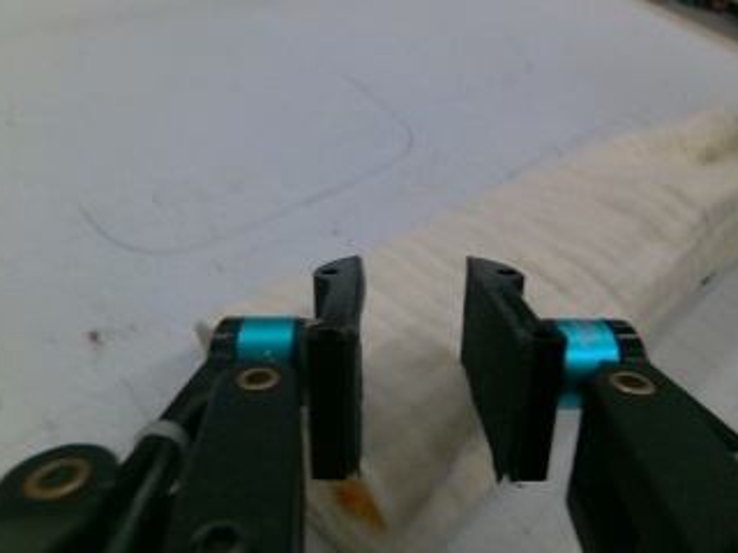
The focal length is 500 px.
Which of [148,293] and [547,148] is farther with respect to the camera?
[547,148]

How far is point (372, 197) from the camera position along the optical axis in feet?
0.665

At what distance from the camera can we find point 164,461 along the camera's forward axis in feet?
0.200

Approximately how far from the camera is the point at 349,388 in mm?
75

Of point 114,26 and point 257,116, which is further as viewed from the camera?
point 114,26

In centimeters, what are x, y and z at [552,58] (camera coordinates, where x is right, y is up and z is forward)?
(11.9, 14.2, 32.5)

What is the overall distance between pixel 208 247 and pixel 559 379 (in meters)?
0.129

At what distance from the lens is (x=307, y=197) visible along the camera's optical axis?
0.196 metres

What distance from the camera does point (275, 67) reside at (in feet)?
0.837

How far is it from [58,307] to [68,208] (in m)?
0.043

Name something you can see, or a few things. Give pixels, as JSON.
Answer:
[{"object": "cloth", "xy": [591, 220]}]

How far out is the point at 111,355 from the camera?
0.454 ft

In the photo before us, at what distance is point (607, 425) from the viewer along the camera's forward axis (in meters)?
0.064

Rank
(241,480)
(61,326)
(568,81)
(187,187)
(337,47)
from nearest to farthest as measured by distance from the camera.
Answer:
(241,480)
(61,326)
(187,187)
(337,47)
(568,81)

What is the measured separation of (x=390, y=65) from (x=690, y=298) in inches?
7.43

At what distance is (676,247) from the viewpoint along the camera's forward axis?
180 millimetres

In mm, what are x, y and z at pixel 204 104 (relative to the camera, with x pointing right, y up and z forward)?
(-74, 77, 223)

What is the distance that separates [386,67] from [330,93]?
0.047 metres
